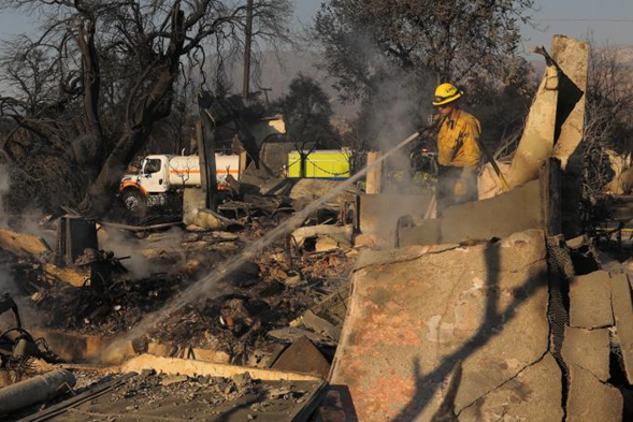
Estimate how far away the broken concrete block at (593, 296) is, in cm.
466.0
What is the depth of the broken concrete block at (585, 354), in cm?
444.1
